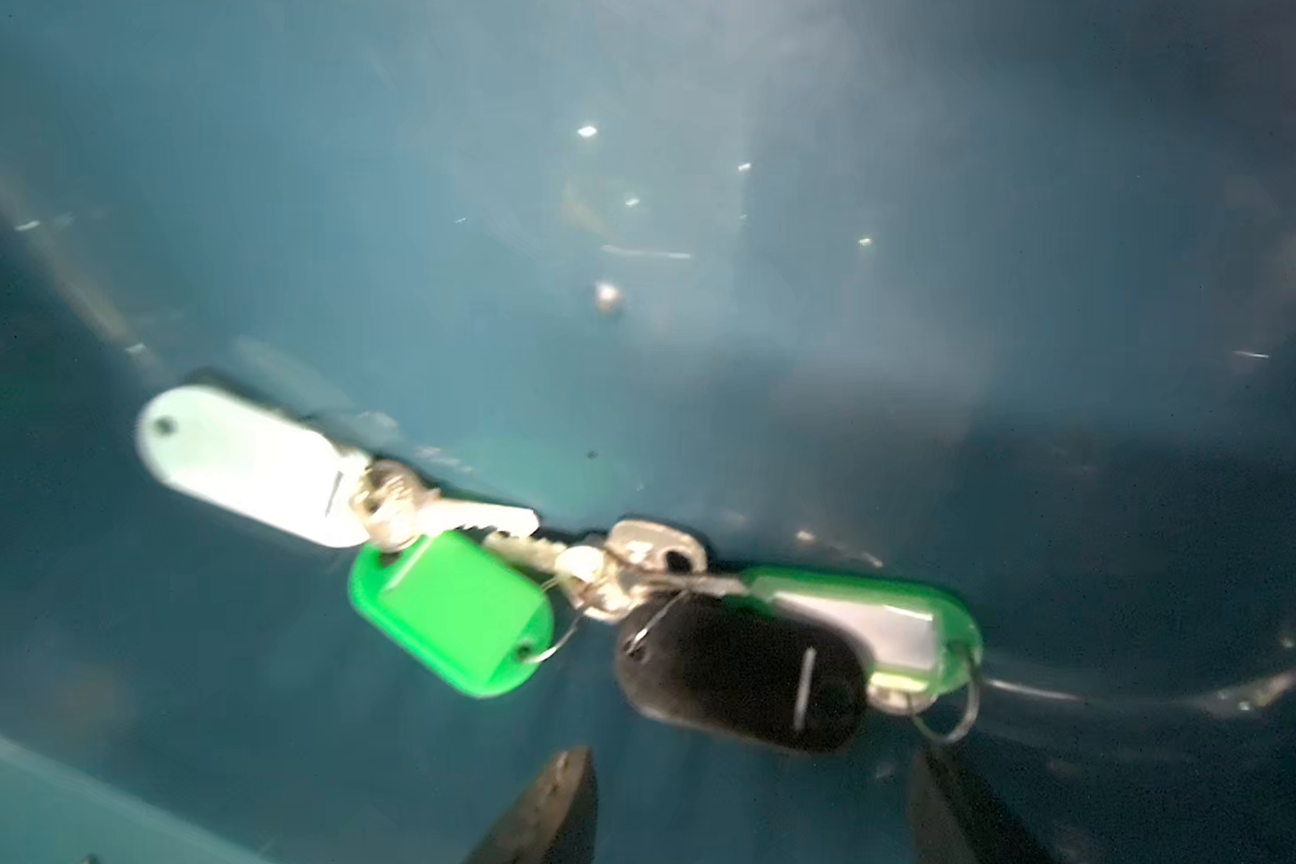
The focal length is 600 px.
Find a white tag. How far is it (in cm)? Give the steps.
Pixel: (219, 449)
Endpoints: (140, 417), (350, 498)
Span in the image = √((350 − 140)² + (498 − 417)²) = 225 px
Physical span ≈ 5.1 cm
Distance from the camera = focal length × physical span ÷ span in the image = 600 × 5.1 ÷ 225 = 13.6 cm
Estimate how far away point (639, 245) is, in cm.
9.8
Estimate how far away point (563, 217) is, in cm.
9.8
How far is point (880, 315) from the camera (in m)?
0.099
